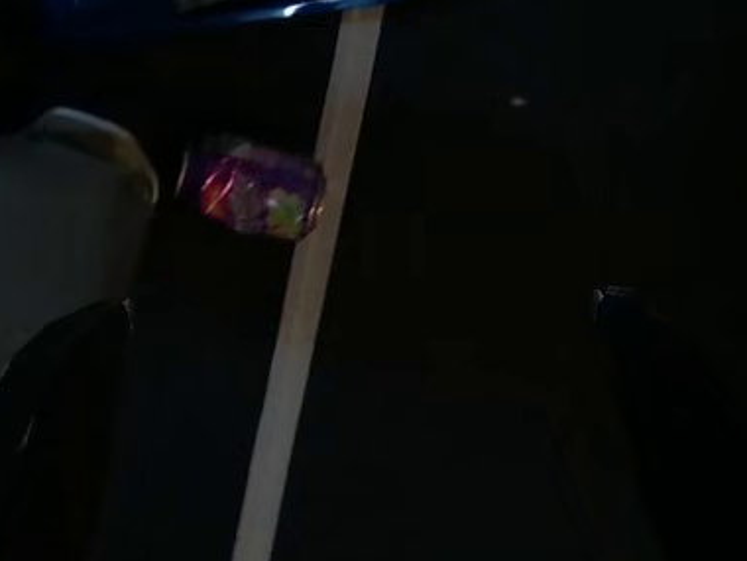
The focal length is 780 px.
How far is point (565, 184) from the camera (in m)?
0.63
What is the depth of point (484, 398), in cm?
65.6
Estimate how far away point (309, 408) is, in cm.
64.6
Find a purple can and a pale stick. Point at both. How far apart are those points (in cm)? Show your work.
Purple can: at (252, 187), depth: about 56.2 cm
Pale stick: at (295, 365), depth: about 63.9 cm
Difference across the image: about 15.0 cm
Depth difference = 63.9 - 56.2 = 7.7 cm
Distance = sqrt(difference across the image^2 + depth difference^2) = sqrt(15.0^2 + 7.7^2) = 16.9 cm
